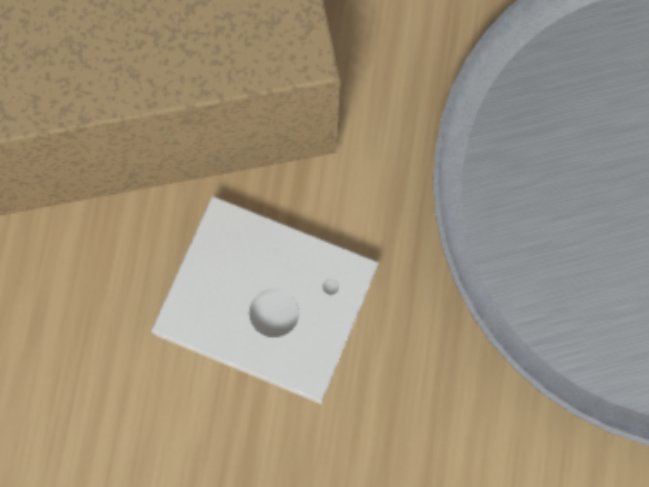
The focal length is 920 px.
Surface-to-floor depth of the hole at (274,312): 0.008 m
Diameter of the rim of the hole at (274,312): 0.017 m
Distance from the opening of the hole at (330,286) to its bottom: 0.003 m
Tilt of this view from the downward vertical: 15 deg
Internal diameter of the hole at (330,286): 0.006 m
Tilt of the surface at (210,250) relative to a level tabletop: 0 deg
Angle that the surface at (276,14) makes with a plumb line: 90 deg
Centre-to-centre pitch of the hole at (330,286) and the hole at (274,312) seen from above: 0.021 m
